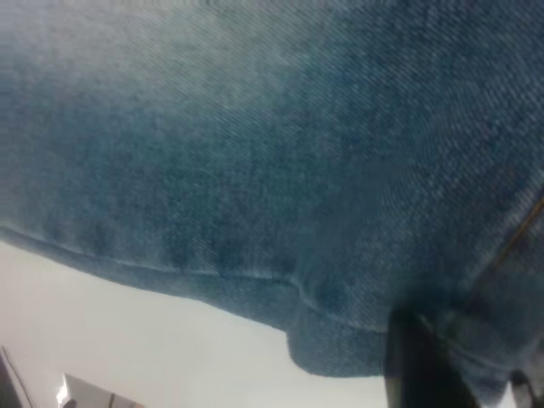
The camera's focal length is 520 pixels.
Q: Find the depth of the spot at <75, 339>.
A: 221 mm
